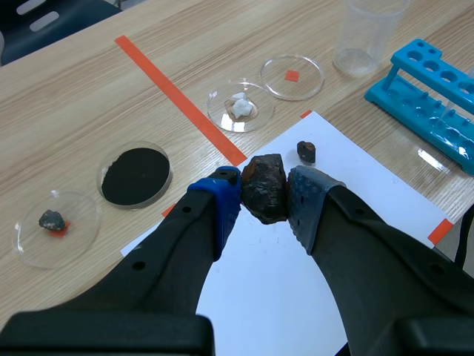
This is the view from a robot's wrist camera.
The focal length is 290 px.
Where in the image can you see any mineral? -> x=264, y=185
